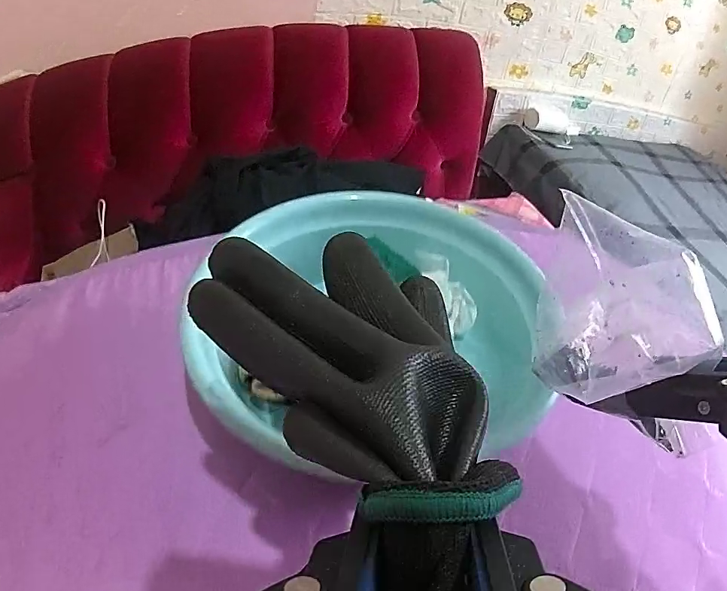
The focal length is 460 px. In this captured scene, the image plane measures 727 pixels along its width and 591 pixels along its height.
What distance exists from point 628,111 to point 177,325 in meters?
1.689

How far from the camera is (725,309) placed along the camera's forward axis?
0.848 m

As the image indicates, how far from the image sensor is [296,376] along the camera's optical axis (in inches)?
4.78

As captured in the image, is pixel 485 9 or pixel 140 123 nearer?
pixel 140 123

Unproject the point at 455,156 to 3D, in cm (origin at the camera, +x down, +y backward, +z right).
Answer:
(-37.3, -117.3, 23.2)

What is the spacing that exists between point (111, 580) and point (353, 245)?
0.270 m

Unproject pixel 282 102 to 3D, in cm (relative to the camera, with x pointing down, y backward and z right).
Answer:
(-44.4, -98.2, -19.0)

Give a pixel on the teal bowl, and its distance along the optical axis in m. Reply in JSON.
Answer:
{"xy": [503, 280], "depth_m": 0.372}

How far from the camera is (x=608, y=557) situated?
0.263 meters

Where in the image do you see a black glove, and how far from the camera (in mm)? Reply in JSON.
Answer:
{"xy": [375, 372], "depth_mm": 120}

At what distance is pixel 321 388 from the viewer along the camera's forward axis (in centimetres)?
11.8

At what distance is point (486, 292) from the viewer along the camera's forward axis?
388mm

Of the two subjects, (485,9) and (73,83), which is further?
(485,9)

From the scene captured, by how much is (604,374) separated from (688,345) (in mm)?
30

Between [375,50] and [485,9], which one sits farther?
[485,9]

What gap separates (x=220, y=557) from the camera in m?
0.260

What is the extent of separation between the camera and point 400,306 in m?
0.151

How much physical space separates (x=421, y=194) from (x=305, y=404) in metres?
1.077

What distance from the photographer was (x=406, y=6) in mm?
1046
